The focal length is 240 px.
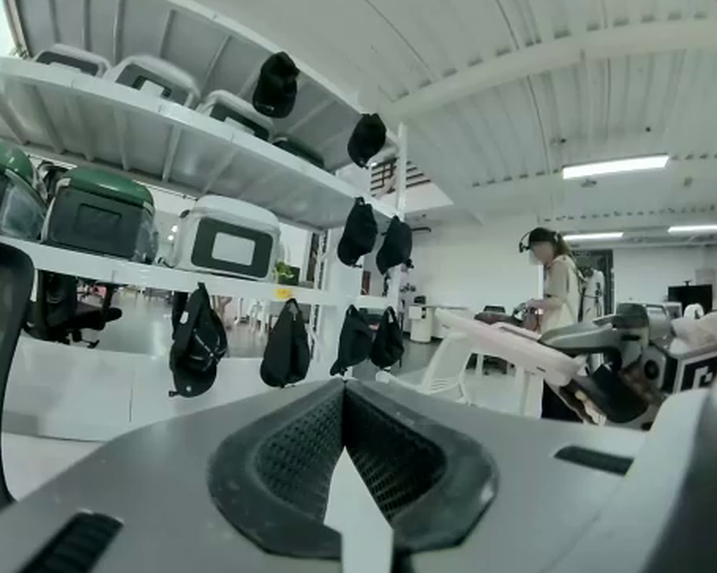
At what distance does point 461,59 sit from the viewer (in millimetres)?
1340

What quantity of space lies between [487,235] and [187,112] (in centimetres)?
457.1

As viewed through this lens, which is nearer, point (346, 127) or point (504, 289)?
point (346, 127)

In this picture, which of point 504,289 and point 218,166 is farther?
point 504,289

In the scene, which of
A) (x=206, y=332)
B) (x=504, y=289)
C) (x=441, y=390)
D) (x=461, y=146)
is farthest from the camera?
(x=504, y=289)

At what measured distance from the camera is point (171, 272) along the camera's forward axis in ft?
1.520

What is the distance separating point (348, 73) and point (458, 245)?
3.544m

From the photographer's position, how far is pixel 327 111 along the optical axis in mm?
923

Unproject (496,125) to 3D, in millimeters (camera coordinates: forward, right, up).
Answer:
(1998, 1470, 1629)

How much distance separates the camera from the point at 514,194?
326.6 cm

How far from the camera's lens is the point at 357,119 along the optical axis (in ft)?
3.167

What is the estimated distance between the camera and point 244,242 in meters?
0.667

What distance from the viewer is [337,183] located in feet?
2.752

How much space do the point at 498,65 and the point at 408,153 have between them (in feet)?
4.014

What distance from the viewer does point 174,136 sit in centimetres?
49.8

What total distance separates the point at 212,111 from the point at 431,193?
386.5 centimetres

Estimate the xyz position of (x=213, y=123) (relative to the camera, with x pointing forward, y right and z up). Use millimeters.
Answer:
(494, -388, 439)

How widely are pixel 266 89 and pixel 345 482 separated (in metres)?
1.048

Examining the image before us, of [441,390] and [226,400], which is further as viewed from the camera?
[441,390]

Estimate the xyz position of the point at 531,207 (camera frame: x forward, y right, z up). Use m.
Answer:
(3.597, 3.049, 1.317)

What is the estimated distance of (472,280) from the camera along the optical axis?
4.116 m

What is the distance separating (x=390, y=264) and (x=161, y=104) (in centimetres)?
97.4

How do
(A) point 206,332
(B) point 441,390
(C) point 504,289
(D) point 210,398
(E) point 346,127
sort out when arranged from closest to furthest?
(A) point 206,332 → (D) point 210,398 → (E) point 346,127 → (B) point 441,390 → (C) point 504,289
